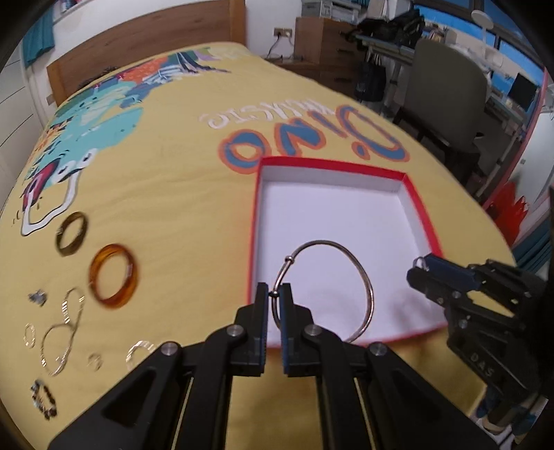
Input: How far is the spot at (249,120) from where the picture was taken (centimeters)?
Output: That's 36.5 cm.
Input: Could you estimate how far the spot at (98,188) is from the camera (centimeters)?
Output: It's roughly 26.1 cm from the lens.
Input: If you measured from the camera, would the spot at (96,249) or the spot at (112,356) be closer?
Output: Going with the spot at (112,356).
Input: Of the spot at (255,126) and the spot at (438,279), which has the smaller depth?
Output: The spot at (438,279) is nearer the lens.
